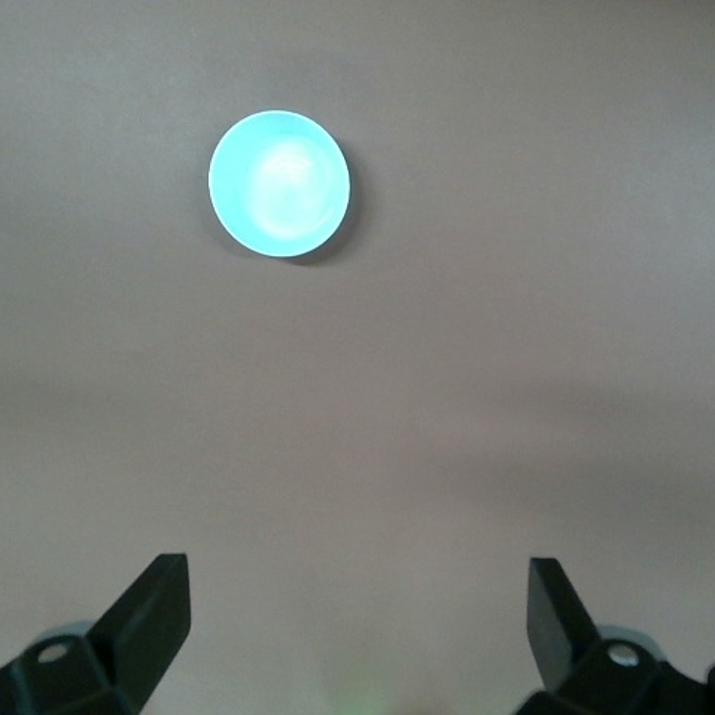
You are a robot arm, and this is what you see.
Operator check: the blue bowl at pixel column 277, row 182 left or right of TCP?

left

Is the blue bowl still farther away than 900 mm along the line the tool tip is pointing?

no

